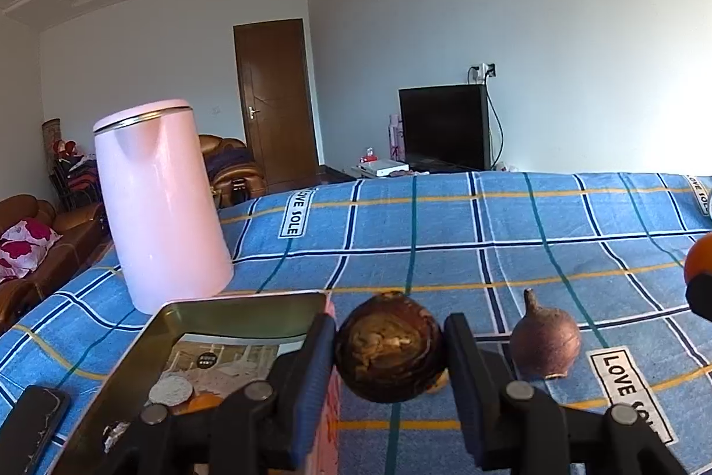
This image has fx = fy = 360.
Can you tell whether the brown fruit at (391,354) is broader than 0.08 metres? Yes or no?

No.

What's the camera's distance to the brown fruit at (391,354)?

About 0.105 metres.

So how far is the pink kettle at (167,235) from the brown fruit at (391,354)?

About 0.311 metres.

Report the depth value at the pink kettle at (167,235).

About 0.314 metres.

